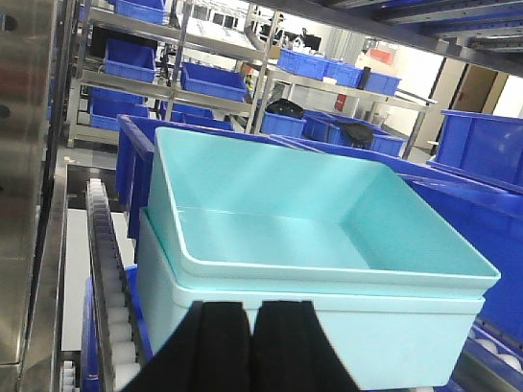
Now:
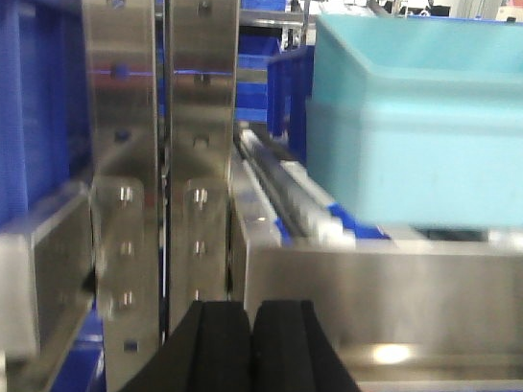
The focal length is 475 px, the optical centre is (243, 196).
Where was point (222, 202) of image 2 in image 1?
[6, 384]
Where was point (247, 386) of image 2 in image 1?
on the gripper
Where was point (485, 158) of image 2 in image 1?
hidden
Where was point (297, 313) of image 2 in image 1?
on the gripper
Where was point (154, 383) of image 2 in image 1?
on the gripper
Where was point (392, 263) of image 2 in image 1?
out of view
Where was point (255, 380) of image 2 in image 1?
on the gripper
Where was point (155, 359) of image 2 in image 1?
on the gripper
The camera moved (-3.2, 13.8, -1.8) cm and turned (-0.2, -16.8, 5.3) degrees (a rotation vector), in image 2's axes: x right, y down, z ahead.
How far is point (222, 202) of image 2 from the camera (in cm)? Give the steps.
Same point in image 1: (6, 384)
Lens distortion: small
Corrected for the turn = (6, 384) rotated by (0.2, 16.8, -5.3) degrees = (178, 379)
Disparity in y = 379 - 202 = 177 px
Pixels from centre = 379 - 196 = 183 px
Depth = (focal length * move down - pixels from centre * move ahead) / disparity = (475 * 13.8 - 183 * (-1.8)) / 177 = (6555 - (-329.4)) / 177 = 6884.4 / 177 = 38.9 cm
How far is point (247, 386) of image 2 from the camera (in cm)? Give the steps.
Same point in image 1: it moves with the camera, so can't triangulate
Depth ≈ 8.5 cm
